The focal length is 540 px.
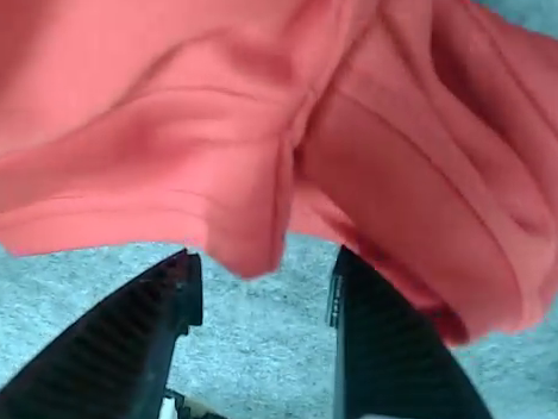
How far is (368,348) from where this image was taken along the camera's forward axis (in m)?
0.100

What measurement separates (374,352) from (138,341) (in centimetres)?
4.3

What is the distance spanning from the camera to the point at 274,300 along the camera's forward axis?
0.193m

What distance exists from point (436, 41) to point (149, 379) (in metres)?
0.083

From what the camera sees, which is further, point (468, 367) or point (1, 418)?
point (468, 367)

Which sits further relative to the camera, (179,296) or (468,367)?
(468,367)

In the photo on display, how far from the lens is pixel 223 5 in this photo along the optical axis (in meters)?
0.103

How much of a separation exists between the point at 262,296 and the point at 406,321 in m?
0.091

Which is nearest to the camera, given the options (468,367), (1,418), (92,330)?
(1,418)

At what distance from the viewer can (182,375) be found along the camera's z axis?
24.0 cm

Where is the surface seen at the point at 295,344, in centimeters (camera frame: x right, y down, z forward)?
(0.6, 5.3, 21.6)

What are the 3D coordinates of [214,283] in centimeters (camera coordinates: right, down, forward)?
(-2.2, 2.6, 18.7)

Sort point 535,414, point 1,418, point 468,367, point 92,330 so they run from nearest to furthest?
point 1,418 → point 92,330 → point 468,367 → point 535,414

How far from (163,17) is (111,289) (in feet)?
0.383

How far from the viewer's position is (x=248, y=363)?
0.230 m

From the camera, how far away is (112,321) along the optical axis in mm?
104

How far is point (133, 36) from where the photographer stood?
0.108m

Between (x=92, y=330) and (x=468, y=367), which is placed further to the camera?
(x=468, y=367)

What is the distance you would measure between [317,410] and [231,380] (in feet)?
0.150

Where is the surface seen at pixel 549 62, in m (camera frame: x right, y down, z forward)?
(0.052, -0.028, 0.109)

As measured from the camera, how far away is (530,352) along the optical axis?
0.213m

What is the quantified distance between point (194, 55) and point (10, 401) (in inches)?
2.81

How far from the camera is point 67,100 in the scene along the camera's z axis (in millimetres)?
119
